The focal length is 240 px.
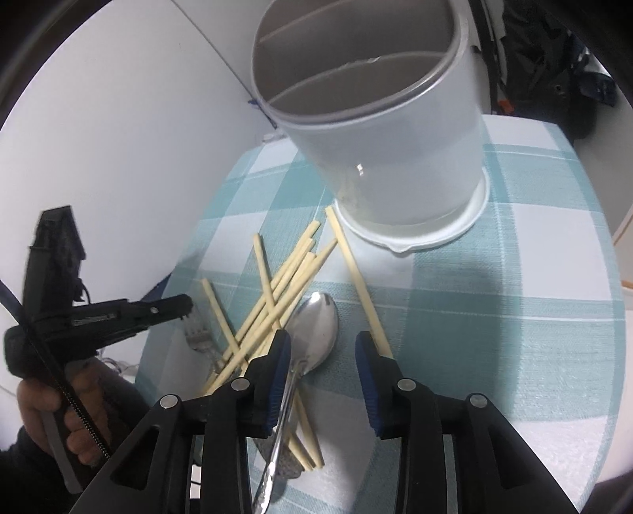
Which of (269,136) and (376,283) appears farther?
(269,136)

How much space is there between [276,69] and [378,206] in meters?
0.09

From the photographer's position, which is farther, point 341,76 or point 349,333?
point 349,333

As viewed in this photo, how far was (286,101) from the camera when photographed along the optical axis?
88 millimetres

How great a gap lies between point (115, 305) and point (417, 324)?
0.18 metres

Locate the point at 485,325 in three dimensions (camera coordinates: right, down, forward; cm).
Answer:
(8.9, 2.9, 11.2)

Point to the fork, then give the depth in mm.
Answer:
[196,330], 196 mm

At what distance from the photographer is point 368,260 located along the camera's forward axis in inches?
6.39

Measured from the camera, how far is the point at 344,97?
8.2 centimetres

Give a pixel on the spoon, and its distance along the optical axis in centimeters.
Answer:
[312, 336], 14.5 centimeters

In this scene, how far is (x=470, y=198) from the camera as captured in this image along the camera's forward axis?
122 mm

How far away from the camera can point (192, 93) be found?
727 mm

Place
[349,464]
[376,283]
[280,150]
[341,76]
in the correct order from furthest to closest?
[280,150], [376,283], [349,464], [341,76]

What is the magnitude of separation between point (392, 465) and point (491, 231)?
0.507 feet

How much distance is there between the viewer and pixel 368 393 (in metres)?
0.08

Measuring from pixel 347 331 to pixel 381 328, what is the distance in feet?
0.07

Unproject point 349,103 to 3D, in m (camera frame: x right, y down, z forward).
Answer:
(0.010, -0.069, 0.081)

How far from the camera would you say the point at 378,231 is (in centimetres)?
14.6

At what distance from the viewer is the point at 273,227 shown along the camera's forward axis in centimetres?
22.0
